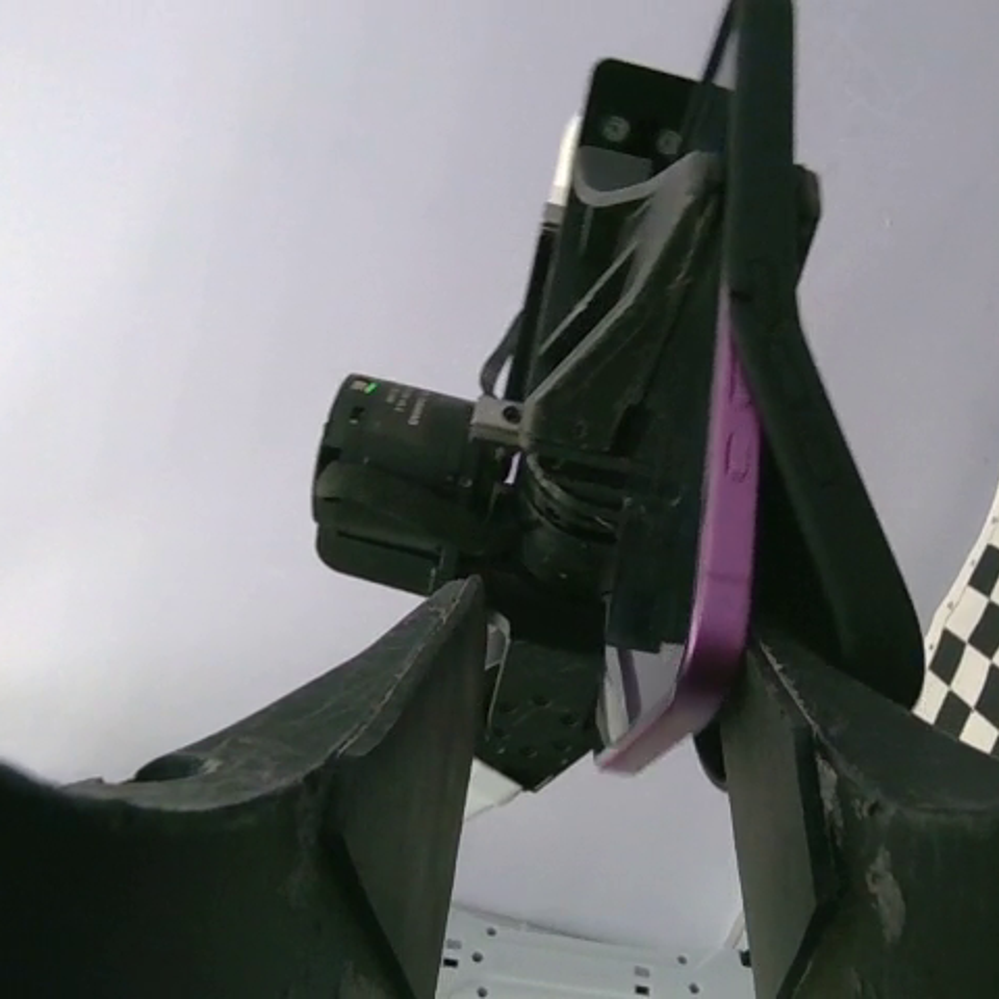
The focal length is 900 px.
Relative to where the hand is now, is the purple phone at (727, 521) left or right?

Right

